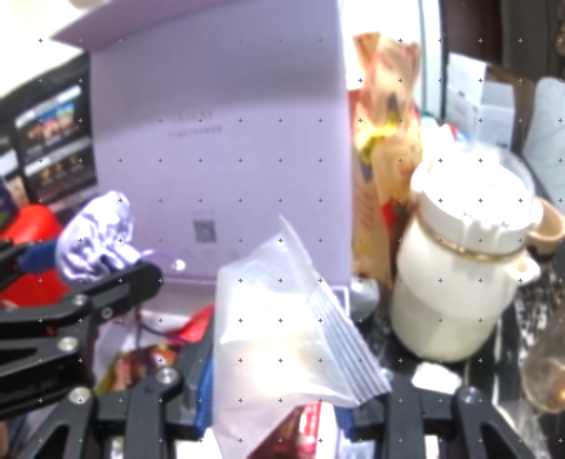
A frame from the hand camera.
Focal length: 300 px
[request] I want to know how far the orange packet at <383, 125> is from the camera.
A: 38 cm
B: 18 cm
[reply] B
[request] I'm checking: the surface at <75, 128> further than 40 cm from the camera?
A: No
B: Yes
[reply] A
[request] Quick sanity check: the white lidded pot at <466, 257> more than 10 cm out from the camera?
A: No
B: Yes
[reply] B
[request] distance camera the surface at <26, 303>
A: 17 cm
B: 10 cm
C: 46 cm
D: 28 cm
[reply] A
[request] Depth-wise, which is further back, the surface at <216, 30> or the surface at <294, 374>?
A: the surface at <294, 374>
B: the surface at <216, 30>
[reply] B
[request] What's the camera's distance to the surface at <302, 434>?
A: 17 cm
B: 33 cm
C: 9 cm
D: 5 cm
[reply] A
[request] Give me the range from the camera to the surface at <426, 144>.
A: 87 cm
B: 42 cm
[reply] B
